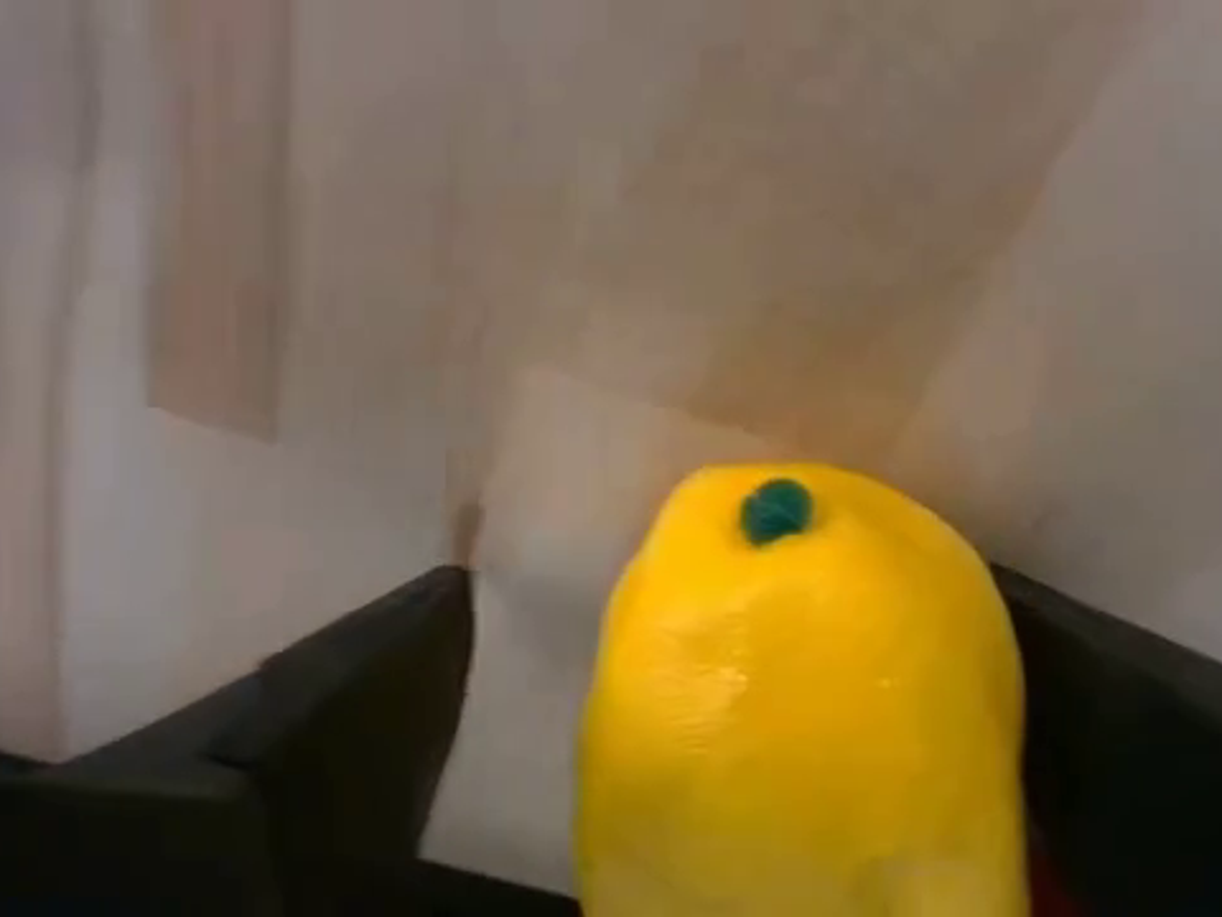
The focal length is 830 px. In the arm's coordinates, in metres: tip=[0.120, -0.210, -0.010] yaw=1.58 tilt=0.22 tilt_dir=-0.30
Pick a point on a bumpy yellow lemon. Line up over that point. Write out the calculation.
Bumpy yellow lemon: pixel (805, 724)
Where the gripper would land: (730, 609)
Error right in the image ≈ 0.006 m
Error up in the image ≈ 0.017 m (measured in the arm's xy plane; from this camera angle, the point appears below the landing spot)
Image right, in the arm's axes = (cos(yaw), sin(yaw)) = (cos(1.58), sin(1.58)) = (-0.009, 1.000)
Image up, in the arm's axes = (-sin(yaw), cos(yaw)) = (-1.000, -0.009)
Move = error right × image right + error up × image up = 0.006 × (-0.009, 1.000) + 0.017 × (-1.000, -0.009) = (-0.017, 0.006) m
Goal = tip + move = (0.120, -0.210) + (-0.017, 0.006) = (0.103, -0.204) m
Length of the move = √((-0.017)² + 0.006²) = 0.018 m
Lined up to begin with (within 0.02 m)? 0.018 < 0.02, so yes
